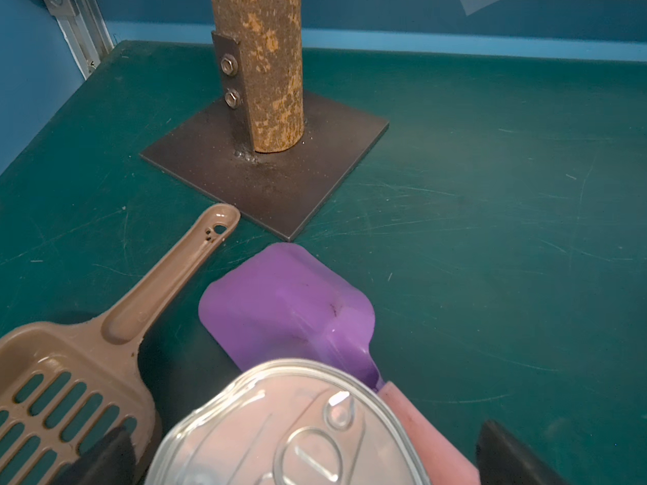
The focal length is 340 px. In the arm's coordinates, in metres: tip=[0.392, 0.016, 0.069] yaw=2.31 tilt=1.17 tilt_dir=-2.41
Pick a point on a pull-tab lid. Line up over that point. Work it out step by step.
Pull-tab lid: at (296, 445)
Going straight down, the gripper lands at: (303, 424)
Error right in the image ≈ -0.001 m
Error up in the image ≈ -0.004 m
Image right, in the arm's axes = (cos(yaw), sin(yaw)) = (cos(2.31), sin(2.31)) = (-0.674, 0.739)
Image up, in the arm's axes = (-sin(yaw), cos(yaw)) = (-0.739, -0.674)
Move = error right * image right + error up * image up = -0.001 * (-0.674, 0.739) + (-0.004) * (-0.739, -0.674) = (0.004, 0.002) m
Goal = tip + move = (0.392, 0.016) + (0.004, 0.002) = (0.396, 0.018) m
Length of the move = sqrt(0.004^2 + 0.002^2) = 0.004 m
Lined up before the move (within 0.02 m)? 0.004 < 0.02, so yes
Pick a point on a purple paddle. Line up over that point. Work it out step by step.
Purple paddle: at (279, 308)
Going straight down, the gripper lands at: (303, 424)
Error right in the image ≈ -0.011 m
Error up in the image ≈ 0.056 m
Image right, in the arm's axes = (cos(yaw), sin(yaw)) = (cos(2.31), sin(2.31)) = (-0.674, 0.739)
Image up, in the arm's axes = (-sin(yaw), cos(yaw)) = (-0.739, -0.674)
Move = error right * image right + error up * image up = -0.011 * (-0.674, 0.739) + 0.056 * (-0.739, -0.674) = (-0.034, -0.046) m
Goal = tip + move = (0.392, 0.016) + (-0.034, -0.046) = (0.358, -0.030) m
Length of the move = sqrt((-0.034)^2 + (-0.046)^2) = 0.057 m
Lined up before the move (within 0.02 m)? 0.057 >= 0.02, so no
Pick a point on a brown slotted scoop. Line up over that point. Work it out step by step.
Brown slotted scoop: at (54, 385)
Going straight down, the gripper lands at: (303, 424)
Error right in the image ≈ -0.115 m
Error up in the image ≈ 0.029 m
Image right, in the arm's axes = (cos(yaw), sin(yaw)) = (cos(2.31), sin(2.31)) = (-0.674, 0.739)
Image up, in the arm's axes = (-sin(yaw), cos(yaw)) = (-0.739, -0.674)
Move = error right * image right + error up * image up = -0.115 * (-0.674, 0.739) + 0.029 * (-0.739, -0.674) = (0.056, -0.105) m
Goal = tip + move = (0.392, 0.016) + (0.056, -0.105) = (0.448, -0.089) m
Length of the move = sqrt(0.056^2 + (-0.105)^2) = 0.119 m
Lined up before the move (within 0.02 m)? 0.119 >= 0.02, so no
